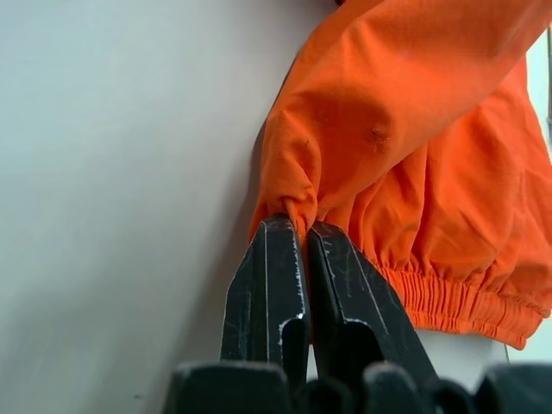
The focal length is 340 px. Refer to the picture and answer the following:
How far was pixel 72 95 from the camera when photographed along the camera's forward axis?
104 mm

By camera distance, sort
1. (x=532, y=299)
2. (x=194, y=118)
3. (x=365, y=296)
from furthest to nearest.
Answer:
(x=532, y=299) → (x=194, y=118) → (x=365, y=296)

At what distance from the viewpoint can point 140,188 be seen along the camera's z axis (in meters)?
0.110

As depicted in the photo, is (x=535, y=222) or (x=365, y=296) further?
(x=535, y=222)

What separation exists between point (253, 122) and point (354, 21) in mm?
54

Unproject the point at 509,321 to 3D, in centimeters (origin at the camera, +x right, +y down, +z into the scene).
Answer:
(12.3, 6.1, 17.5)

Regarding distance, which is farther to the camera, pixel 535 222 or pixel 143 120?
pixel 535 222

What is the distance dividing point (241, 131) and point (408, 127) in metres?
0.064

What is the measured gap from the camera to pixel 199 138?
125 mm

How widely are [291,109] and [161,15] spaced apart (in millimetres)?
72

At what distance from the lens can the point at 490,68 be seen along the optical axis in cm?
12.1

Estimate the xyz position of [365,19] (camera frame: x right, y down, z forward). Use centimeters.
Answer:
(2.9, -5.7, 10.6)

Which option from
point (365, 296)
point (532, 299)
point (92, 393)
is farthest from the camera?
point (532, 299)

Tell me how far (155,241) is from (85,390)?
0.146 feet

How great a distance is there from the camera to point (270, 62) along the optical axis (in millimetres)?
154

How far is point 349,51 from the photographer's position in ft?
0.334

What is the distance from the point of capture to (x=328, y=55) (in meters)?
0.103

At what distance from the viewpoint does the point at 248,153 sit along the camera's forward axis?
0.136 meters

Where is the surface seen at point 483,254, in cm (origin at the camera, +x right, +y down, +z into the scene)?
(9.3, 2.2, 15.0)

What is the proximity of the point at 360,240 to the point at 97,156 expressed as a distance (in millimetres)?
92

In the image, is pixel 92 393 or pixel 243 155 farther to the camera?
pixel 243 155

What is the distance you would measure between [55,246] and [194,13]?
10.3 cm

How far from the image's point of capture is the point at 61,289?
0.094 meters
